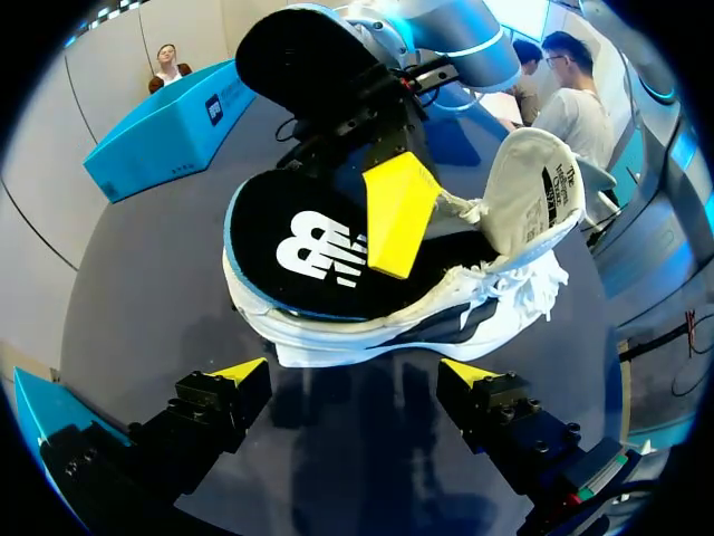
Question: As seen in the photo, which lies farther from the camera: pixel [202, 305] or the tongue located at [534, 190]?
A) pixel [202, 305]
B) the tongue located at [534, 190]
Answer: A

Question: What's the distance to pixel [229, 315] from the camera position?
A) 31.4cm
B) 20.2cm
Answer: B

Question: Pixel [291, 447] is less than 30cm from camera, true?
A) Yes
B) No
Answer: A

